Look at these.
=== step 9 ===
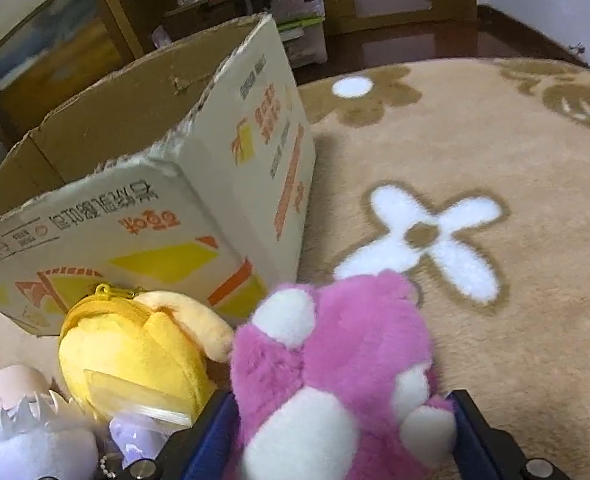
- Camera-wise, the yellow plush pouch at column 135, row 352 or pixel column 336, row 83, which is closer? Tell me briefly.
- the yellow plush pouch at column 135, row 352
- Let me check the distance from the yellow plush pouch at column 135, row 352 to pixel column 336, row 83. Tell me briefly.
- Close to 27.9 cm.
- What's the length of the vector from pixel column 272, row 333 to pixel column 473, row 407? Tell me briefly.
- Best guess: 6.5 cm.
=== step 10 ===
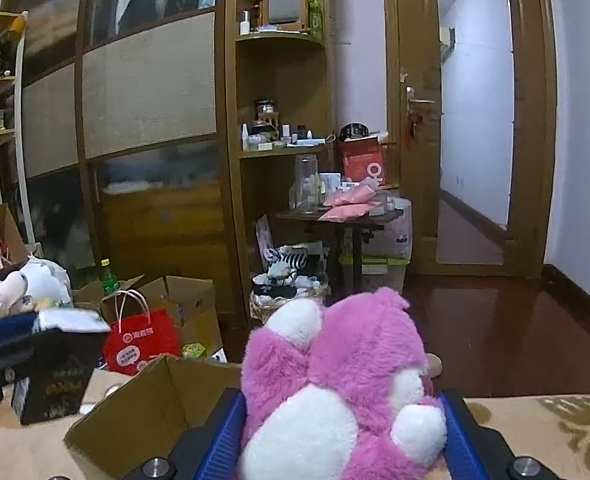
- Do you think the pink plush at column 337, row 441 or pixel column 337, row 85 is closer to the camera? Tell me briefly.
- The closer one is the pink plush at column 337, row 441.
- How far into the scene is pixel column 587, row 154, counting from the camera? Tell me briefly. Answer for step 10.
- Looks like 132.8 cm.
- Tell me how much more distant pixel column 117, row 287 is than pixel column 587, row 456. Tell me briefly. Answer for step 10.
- By about 97.7 cm.
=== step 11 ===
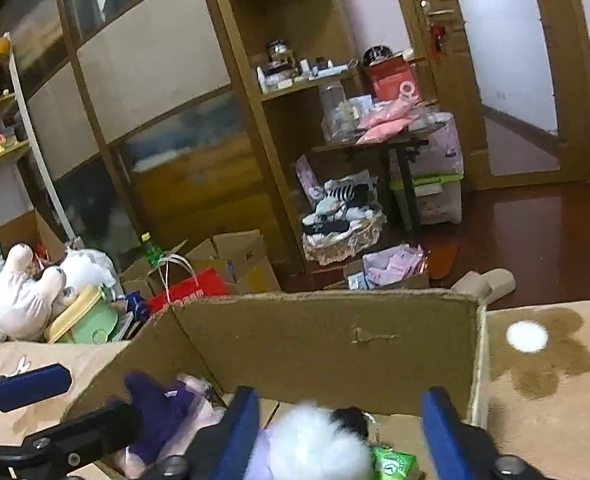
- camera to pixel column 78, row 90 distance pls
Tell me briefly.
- Its depth is about 130.4 cm.
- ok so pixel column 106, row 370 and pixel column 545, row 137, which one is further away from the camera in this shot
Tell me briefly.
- That would be pixel column 545, row 137.
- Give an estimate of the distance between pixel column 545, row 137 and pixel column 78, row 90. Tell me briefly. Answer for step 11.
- They're about 219.8 cm apart.
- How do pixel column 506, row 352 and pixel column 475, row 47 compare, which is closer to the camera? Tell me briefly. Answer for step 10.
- The nearer one is pixel column 506, row 352.
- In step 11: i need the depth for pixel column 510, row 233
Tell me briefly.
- The depth is 128.2 cm.
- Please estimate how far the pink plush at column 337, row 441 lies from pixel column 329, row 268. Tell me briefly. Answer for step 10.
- It comes to 149.4 cm.
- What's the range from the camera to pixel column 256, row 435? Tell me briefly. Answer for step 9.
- About 9.4 cm.
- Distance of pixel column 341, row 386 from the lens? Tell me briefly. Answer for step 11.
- Maybe 24.4 cm.
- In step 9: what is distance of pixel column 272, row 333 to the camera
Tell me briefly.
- Approximately 10.8 cm.
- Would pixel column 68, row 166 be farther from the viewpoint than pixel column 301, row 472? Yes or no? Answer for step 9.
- Yes.
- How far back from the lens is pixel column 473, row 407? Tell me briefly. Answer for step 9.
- Maybe 8.8 cm.
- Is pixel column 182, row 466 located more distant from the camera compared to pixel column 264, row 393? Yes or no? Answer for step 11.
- No.
